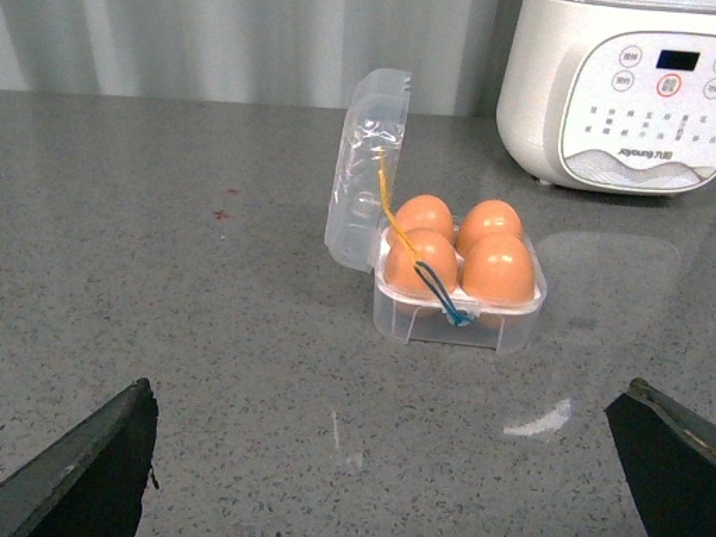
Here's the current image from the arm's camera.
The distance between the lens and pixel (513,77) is 55.9 centimetres.
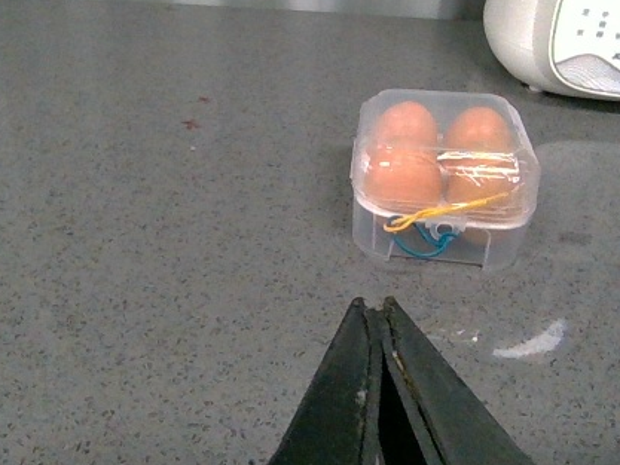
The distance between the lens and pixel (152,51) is 58.8 centimetres.
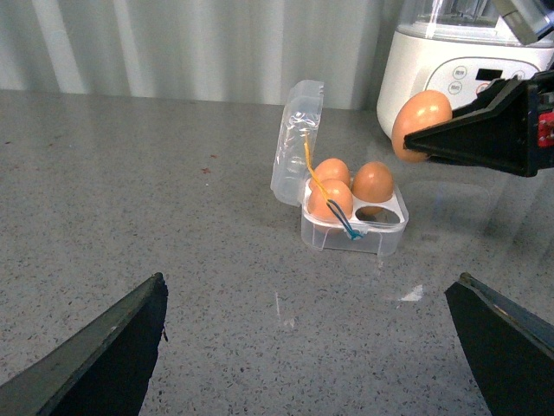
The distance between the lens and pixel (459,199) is 43.2 centimetres.
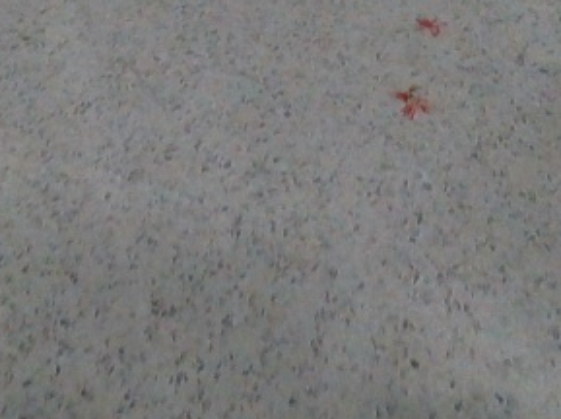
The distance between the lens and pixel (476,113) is 28.6 centimetres.
